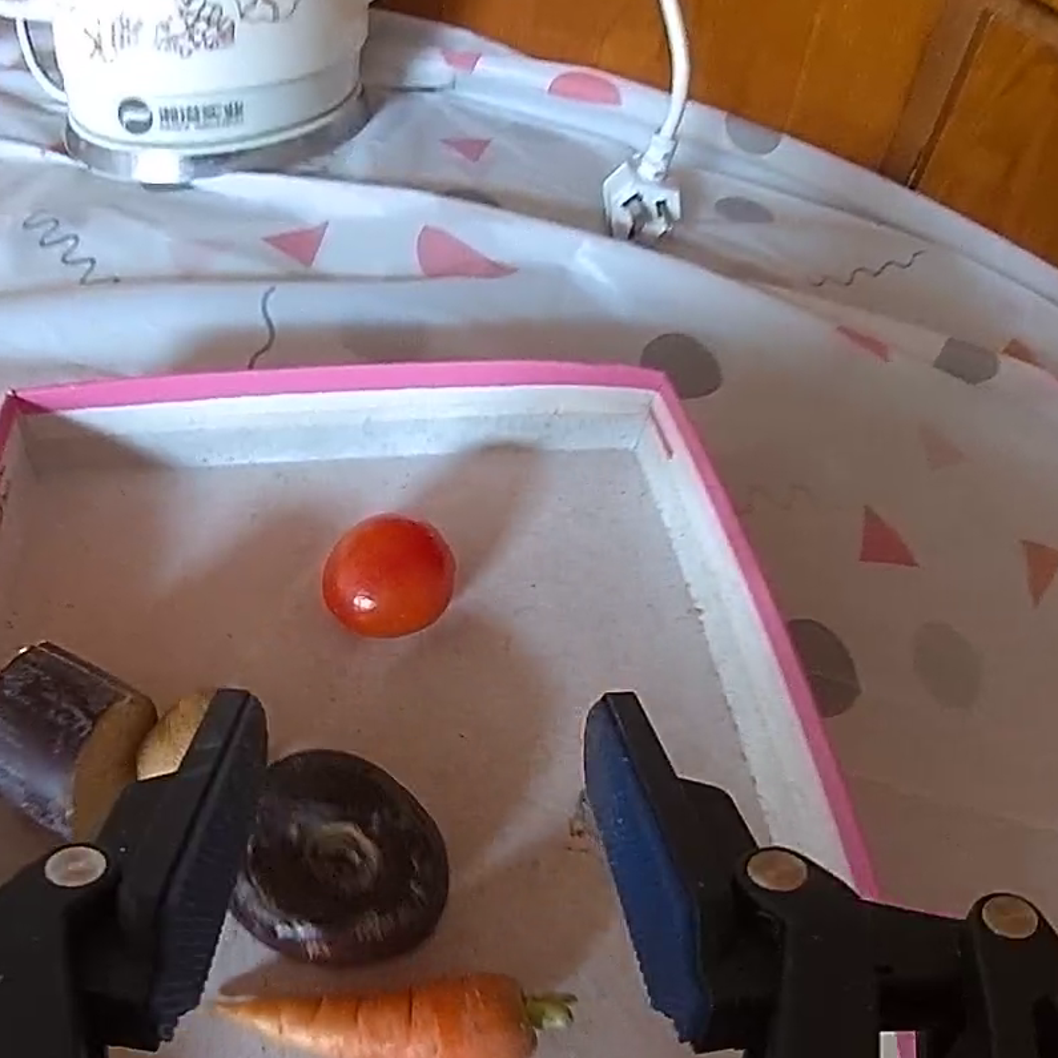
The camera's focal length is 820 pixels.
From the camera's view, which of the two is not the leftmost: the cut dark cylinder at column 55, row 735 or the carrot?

the carrot

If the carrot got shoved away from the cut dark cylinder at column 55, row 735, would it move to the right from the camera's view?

yes

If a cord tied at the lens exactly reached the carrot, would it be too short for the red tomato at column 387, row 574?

yes

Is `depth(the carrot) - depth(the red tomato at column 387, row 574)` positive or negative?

negative

